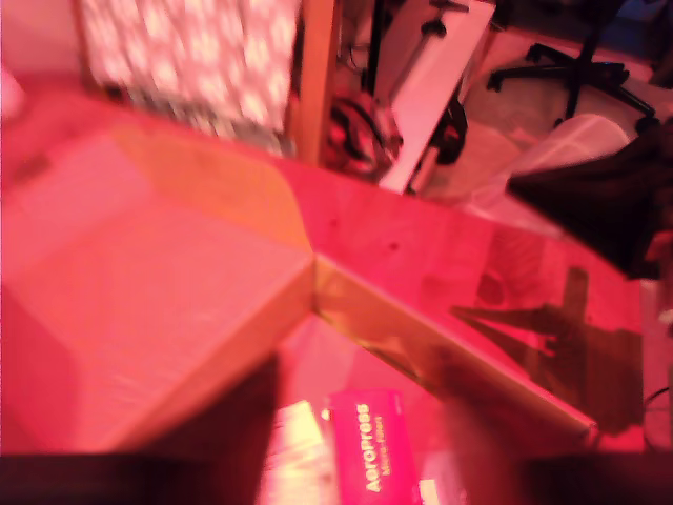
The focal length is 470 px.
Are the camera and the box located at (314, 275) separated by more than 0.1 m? Yes
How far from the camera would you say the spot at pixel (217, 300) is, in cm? Approximately 31.4 cm.
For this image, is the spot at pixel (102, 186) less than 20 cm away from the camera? No
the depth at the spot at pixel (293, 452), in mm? Roughly 307 mm from the viewpoint.
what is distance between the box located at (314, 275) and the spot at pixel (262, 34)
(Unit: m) Straight line: 0.281 m.
